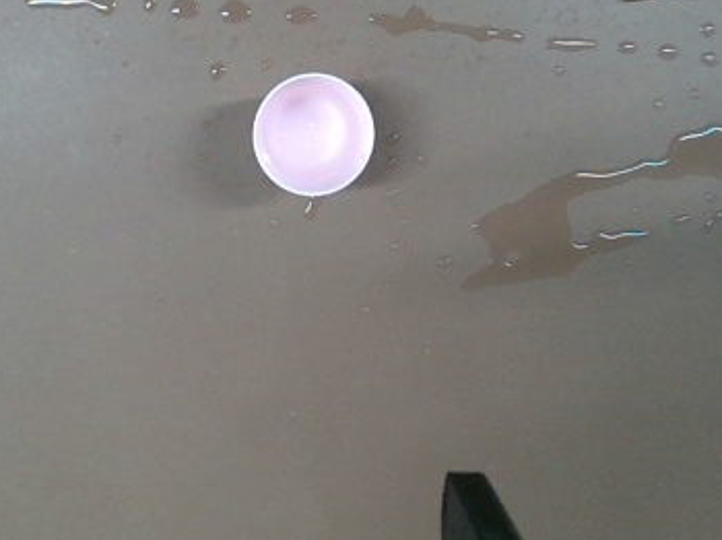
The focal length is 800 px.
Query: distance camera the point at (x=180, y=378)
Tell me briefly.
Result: Somewhere near 60.9 cm.
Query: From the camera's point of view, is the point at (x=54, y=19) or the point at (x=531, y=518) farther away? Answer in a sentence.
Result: The point at (x=531, y=518) sits farther back.
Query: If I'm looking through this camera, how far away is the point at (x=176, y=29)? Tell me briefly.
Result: Estimated at 55.4 cm.
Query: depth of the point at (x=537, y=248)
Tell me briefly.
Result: About 61.8 cm from the camera.
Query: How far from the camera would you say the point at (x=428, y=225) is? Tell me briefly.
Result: Maybe 60.6 cm.
